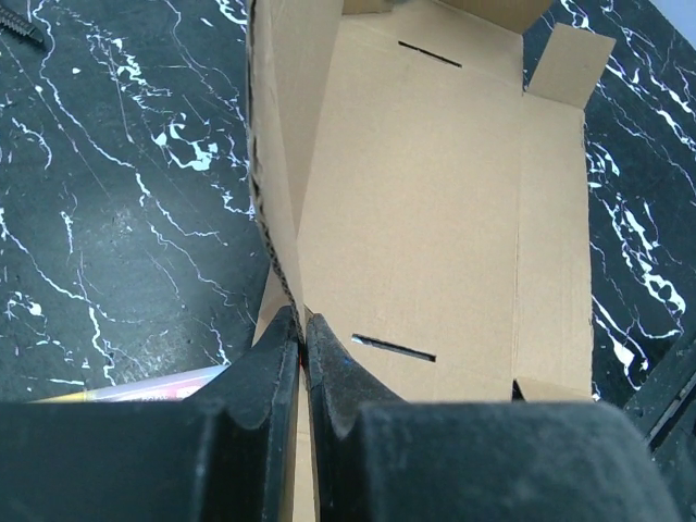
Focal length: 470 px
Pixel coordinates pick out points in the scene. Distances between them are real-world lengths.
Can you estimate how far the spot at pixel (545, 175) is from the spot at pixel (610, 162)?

88 millimeters

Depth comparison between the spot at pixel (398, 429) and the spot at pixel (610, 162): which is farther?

The spot at pixel (610, 162)

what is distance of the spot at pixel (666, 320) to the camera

396 millimeters

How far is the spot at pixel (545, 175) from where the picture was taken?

392 millimeters

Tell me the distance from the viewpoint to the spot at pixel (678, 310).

404 millimeters

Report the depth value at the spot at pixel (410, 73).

384 millimeters

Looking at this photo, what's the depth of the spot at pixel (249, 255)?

298 millimeters

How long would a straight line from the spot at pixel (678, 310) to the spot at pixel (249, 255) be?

352 millimeters

